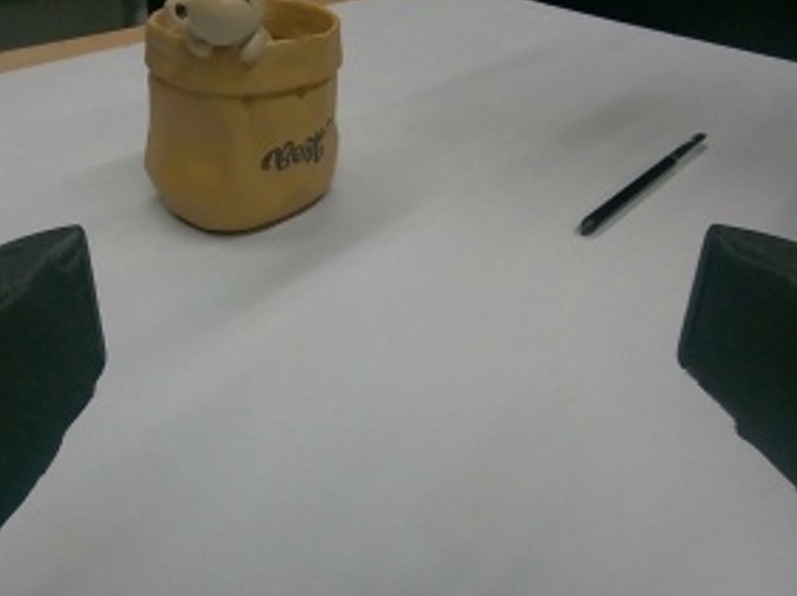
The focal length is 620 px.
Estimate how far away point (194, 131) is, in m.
0.236
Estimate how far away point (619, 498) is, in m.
0.169
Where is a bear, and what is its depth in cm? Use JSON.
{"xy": [219, 1], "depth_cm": 20.0}
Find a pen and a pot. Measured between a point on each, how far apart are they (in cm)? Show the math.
Pen: at (642, 183), depth ≈ 31.5 cm
Pot: at (239, 112), depth ≈ 22.9 cm
Offset across the image ≈ 19.2 cm
Depth offset = 31.5 - 22.9 = 8.6 cm
Distance = sqrt(offset across the image^2 + depth offset^2) = sqrt(19.2^2 + 8.6^2) = 21.0 cm
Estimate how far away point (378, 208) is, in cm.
28.6
